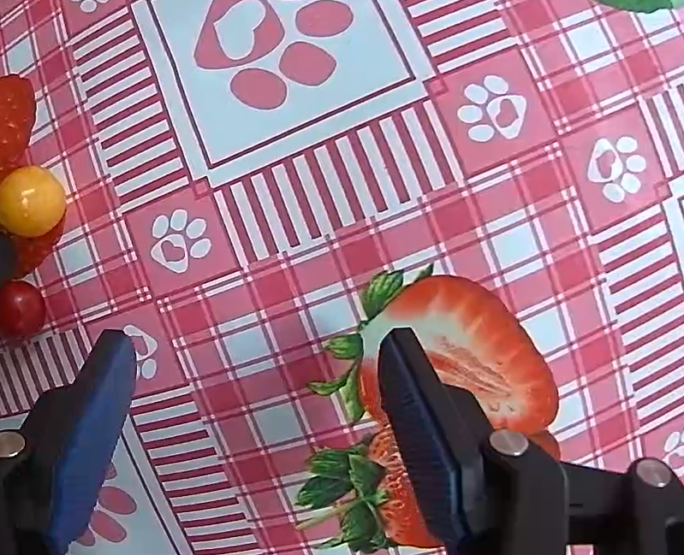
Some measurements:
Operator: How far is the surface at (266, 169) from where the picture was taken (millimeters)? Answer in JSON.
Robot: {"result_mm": 147}
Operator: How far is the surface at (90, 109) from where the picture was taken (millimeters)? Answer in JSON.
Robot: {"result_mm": 150}
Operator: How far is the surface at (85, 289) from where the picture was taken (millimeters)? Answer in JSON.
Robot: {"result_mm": 158}
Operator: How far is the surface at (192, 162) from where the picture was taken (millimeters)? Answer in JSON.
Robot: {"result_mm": 149}
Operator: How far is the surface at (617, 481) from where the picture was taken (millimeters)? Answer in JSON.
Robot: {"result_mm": 77}
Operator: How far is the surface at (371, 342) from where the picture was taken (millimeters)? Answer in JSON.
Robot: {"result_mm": 148}
